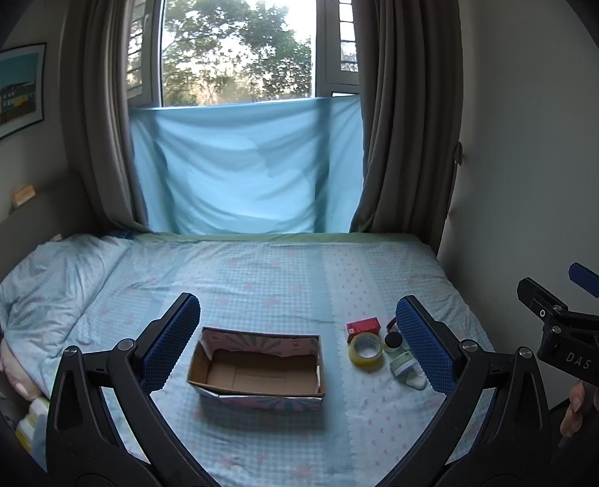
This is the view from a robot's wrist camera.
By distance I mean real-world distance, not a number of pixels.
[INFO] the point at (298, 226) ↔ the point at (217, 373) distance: 0.967m
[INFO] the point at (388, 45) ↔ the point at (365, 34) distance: 0.119m
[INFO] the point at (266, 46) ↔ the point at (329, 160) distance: 0.690m
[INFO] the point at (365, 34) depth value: 0.637m
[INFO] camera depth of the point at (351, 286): 0.823m
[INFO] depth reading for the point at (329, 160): 1.133m
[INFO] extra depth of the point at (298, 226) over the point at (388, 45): 0.752m
